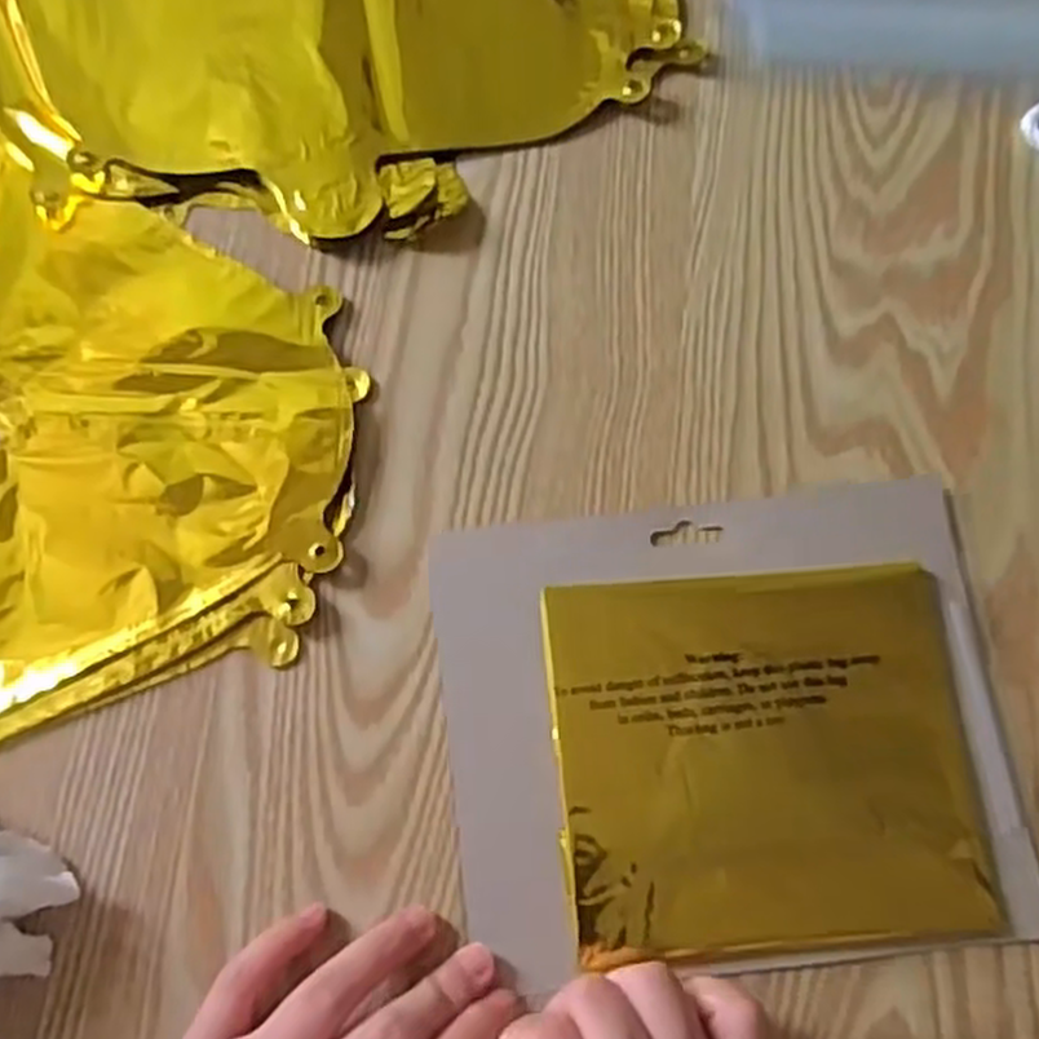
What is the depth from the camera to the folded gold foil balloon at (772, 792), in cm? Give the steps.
Edge pixels: (561, 792), (972, 754)
Physical size across the view ≈ 14.4 cm
Apparent size = √((972 − 561)² + (792 − 754)²) = 413 px
Focal length ≈ 1010 px
Distance from the camera = focal length × physical size ÷ apparent size = 1010 × 14.4 ÷ 413 = 35.2 cm
